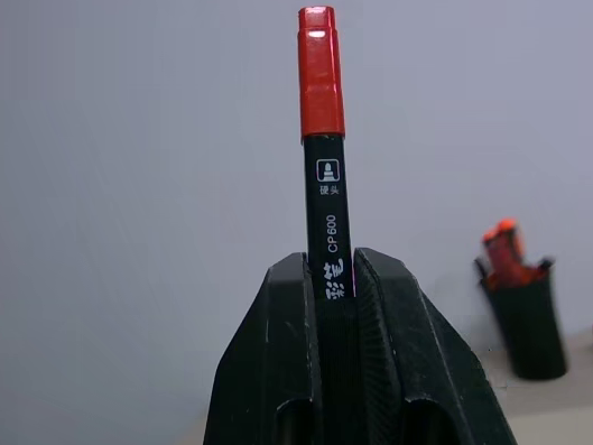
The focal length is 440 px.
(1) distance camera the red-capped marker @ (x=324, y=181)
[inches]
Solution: Close to 4.1 inches.
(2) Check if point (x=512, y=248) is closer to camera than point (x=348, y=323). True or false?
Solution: False
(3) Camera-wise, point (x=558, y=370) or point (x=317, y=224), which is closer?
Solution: Point (x=317, y=224) is in front.
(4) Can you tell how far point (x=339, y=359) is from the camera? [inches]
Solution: It's 3.5 inches away.
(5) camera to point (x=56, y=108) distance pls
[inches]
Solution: Looks like 31.5 inches.
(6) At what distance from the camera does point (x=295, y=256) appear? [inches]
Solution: Approximately 4.0 inches.
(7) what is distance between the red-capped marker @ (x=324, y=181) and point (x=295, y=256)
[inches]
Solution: It comes to 0.7 inches.
